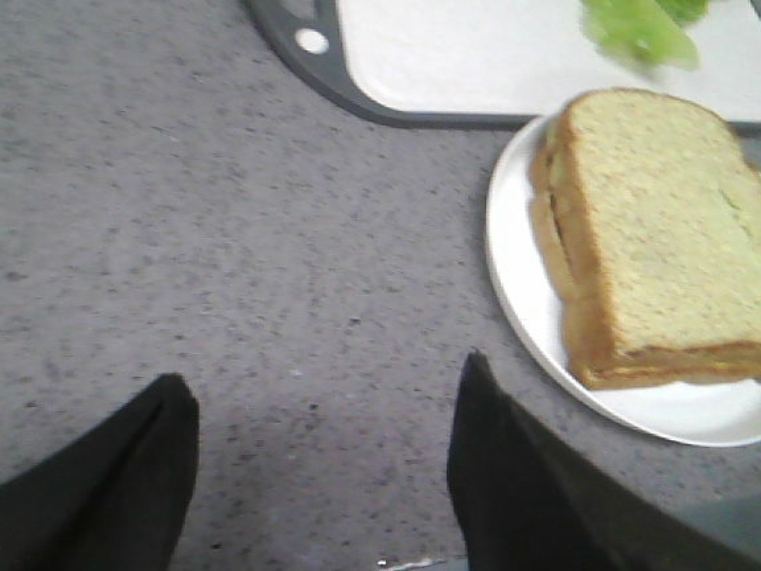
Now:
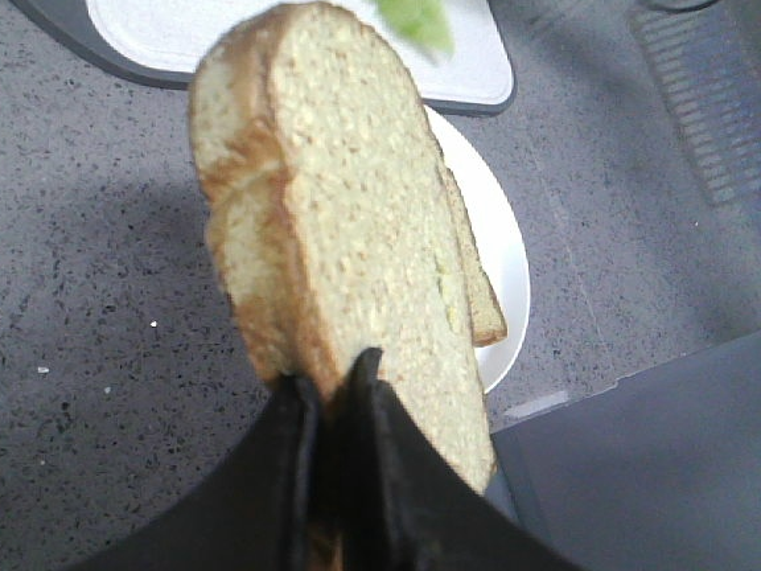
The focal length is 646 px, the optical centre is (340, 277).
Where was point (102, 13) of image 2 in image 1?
[360, 69]
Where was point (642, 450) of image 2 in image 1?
out of view
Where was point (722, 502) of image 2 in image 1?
out of view
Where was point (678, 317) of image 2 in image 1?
out of view
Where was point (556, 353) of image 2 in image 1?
out of view
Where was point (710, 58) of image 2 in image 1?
out of view
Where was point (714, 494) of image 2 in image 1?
out of view
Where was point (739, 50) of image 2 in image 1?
out of view
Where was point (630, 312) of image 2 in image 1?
out of view
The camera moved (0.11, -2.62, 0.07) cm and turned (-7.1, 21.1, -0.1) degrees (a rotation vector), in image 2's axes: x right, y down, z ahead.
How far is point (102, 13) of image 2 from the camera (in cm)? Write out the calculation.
Match in image 1: (360, 69)
Lens distortion: small
With the camera's turn undone = (360, 69) rotated by (7.1, -21.1, 0.1) degrees = (108, -41)
Shift in y = -41 - 13 = -54 px
Pixels from centre = -41 - 277 = -318 px
Depth = (focal length × move down - pixels from centre × move ahead) / shift = (646 × (-2.62) - (-318) × 0.07) / (-54) = (-1692.52 - (-22.26)) / (-54) = -1670.26 / (-54) = 30.9 cm
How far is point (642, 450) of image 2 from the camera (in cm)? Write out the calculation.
Match in image 1: out of view, so can't triangulate
Estimated depth ≈ 105.4 cm
